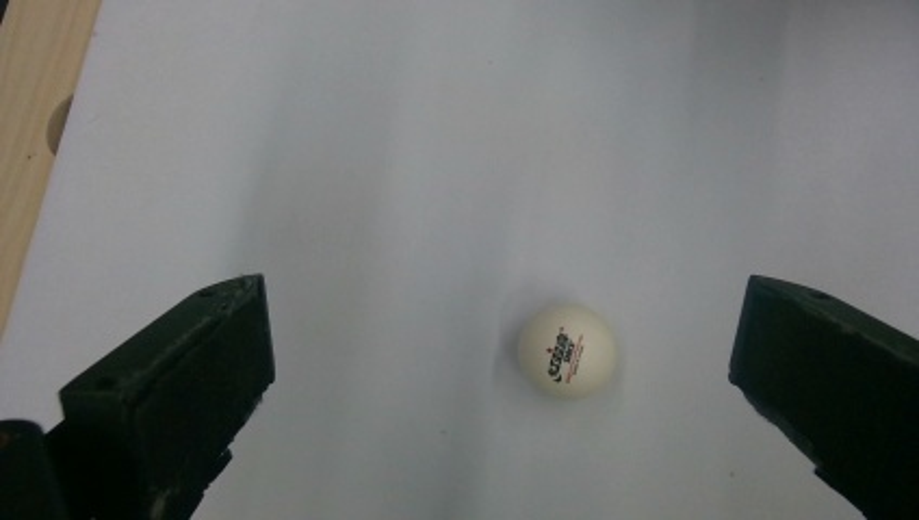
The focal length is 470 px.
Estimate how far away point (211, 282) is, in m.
0.254
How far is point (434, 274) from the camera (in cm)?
23.9
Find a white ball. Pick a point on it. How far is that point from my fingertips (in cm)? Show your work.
Where the fingertips would meet: pixel (499, 291), depth ≈ 11.4 cm
White ball: pixel (566, 347), depth ≈ 18.3 cm
Forward = object depth - fingertip depth = 18.3 - 11.4 = 6.9 cm
Right of the fingertips ≈ 3.2 cm
Down from the fingertips ≈ 2.7 cm
Distance = sqrt(forward^2 + right^2 + down^2) = sqrt(6.9^2 + 3.2^2 + 2.7^2) = 8.1 cm
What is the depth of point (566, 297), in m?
0.228
